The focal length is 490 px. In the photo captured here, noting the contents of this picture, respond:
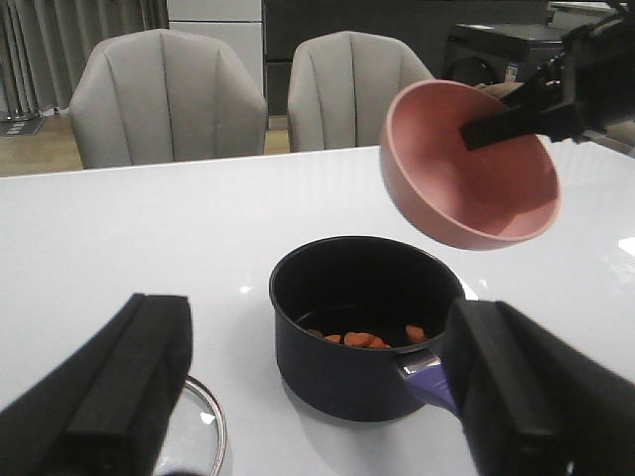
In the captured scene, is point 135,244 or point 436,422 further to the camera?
point 135,244

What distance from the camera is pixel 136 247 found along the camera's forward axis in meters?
0.639

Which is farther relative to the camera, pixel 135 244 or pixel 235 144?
pixel 235 144

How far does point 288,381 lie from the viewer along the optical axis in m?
0.430

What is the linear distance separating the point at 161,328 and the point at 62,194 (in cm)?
77.0

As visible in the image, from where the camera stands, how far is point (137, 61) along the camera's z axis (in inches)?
49.85

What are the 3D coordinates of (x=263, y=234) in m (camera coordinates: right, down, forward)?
(-0.077, 0.026, 0.677)

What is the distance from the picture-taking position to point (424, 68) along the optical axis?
1.410m

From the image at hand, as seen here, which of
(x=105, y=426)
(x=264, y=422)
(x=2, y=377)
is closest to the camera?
(x=105, y=426)

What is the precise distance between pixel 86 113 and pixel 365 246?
3.089ft

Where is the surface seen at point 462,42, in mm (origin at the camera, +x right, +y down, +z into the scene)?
(678, -816, 2299)

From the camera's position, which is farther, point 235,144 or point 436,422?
point 235,144

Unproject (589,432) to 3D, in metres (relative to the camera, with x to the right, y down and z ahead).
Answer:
(0.040, 0.032, 0.072)

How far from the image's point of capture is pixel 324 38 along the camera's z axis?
140.6 centimetres

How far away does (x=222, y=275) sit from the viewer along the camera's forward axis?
586mm

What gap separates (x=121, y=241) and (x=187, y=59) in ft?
2.631

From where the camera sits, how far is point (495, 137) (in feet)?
1.185

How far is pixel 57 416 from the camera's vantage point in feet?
0.229

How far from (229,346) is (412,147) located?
0.261 m

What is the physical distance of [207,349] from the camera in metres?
0.472

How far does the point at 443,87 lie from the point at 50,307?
1.495 feet

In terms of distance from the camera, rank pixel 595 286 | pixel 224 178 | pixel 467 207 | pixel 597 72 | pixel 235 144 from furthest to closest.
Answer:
pixel 235 144 → pixel 224 178 → pixel 595 286 → pixel 467 207 → pixel 597 72

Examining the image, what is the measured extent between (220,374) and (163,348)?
1.258 feet
